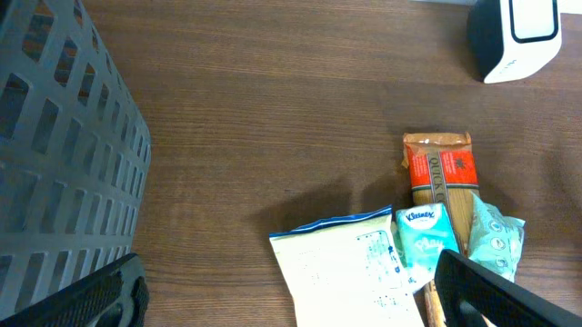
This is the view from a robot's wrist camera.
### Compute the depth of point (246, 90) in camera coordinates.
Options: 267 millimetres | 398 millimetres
398 millimetres

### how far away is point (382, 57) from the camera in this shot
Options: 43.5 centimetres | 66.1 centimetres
43.5 centimetres

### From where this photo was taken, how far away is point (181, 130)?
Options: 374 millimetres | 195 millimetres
374 millimetres

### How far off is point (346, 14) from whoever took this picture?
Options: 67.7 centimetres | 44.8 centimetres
44.8 centimetres

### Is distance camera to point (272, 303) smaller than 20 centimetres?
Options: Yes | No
No

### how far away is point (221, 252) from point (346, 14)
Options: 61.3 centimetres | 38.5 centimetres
38.5 centimetres

